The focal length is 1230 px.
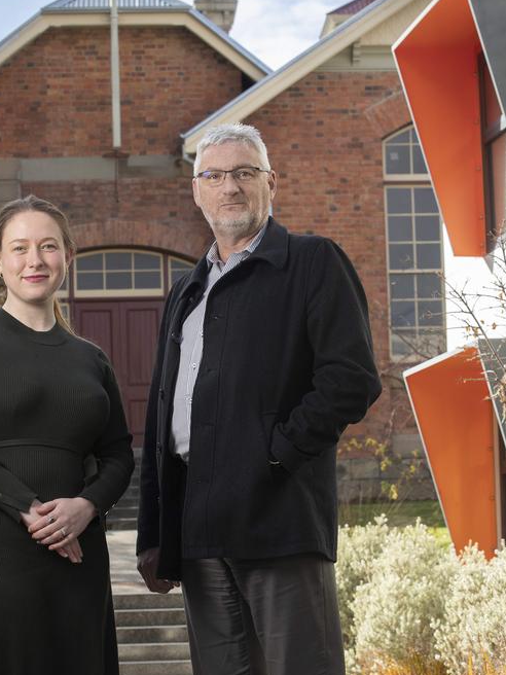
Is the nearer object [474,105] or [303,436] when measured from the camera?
[303,436]

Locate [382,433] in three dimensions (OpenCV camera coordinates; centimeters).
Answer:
(179, 133, 1699)

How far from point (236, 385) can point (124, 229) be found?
575 inches

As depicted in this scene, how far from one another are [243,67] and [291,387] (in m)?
15.4

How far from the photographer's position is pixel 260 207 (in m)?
3.77

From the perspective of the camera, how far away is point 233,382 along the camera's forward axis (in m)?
3.54

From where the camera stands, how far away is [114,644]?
3608mm

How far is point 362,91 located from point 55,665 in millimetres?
14880

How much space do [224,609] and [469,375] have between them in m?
6.16

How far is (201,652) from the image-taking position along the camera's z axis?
3.59 metres

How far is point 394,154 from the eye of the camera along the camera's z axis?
17584 millimetres

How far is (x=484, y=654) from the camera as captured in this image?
6053 millimetres

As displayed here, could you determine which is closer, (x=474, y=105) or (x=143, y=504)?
(x=143, y=504)

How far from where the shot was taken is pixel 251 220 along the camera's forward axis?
374cm

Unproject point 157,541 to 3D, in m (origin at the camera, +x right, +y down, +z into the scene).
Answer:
(-0.29, 0.63, 3.77)

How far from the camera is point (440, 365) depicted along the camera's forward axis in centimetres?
929

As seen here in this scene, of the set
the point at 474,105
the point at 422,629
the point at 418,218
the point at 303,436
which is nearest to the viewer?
the point at 303,436

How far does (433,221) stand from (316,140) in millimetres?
2038

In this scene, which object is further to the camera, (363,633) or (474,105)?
(474,105)

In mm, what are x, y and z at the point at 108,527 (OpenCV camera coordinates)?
(-1806, 2371, 15282)

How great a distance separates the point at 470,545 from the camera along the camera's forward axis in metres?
7.96

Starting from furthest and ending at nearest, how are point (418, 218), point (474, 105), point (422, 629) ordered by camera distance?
point (418, 218)
point (474, 105)
point (422, 629)

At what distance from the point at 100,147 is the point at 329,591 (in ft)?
49.9
